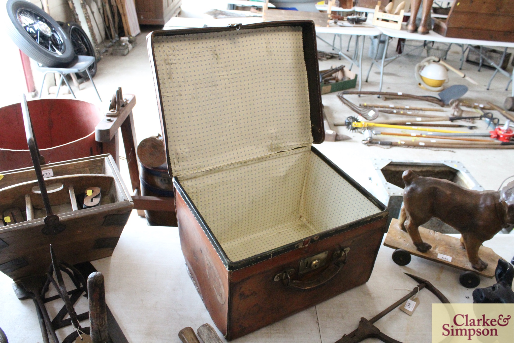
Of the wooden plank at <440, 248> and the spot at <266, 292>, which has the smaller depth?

the spot at <266, 292>

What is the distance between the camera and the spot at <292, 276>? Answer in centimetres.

approximately 103.4 centimeters

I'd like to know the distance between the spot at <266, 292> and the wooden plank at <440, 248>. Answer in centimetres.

approximately 53.9 centimeters

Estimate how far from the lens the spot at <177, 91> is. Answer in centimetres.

approximately 114.9 centimeters

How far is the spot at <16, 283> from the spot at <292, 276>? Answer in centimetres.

approximately 68.9 centimeters

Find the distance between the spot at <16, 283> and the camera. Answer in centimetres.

approximately 113.5 centimeters

